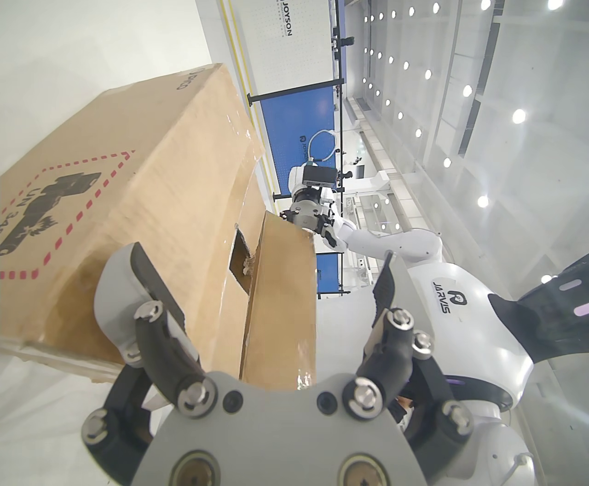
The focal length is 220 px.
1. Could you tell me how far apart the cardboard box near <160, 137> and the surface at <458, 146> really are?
630.7 centimeters
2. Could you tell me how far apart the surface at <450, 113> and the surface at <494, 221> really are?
253.1 centimeters
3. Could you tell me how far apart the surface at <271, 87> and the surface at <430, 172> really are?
482.2 centimeters
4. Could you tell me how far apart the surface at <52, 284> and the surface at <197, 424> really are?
7.9 centimeters
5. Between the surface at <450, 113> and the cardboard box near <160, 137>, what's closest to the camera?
the cardboard box near <160, 137>
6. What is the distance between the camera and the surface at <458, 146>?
459.3 centimeters
